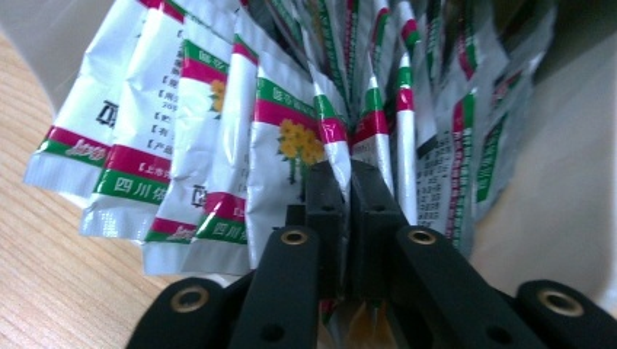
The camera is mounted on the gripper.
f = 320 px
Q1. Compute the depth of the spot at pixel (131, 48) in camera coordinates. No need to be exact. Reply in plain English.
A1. The image puts the spot at pixel (131, 48) at a depth of 0.09m.

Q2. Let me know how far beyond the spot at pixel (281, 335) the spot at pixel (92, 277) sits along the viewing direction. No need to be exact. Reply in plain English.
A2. In this image, the spot at pixel (92, 277) is behind the spot at pixel (281, 335) by roughly 0.09m.

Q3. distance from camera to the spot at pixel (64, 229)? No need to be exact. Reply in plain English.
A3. As far as I can tell, the spot at pixel (64, 229) is 0.14m from the camera.

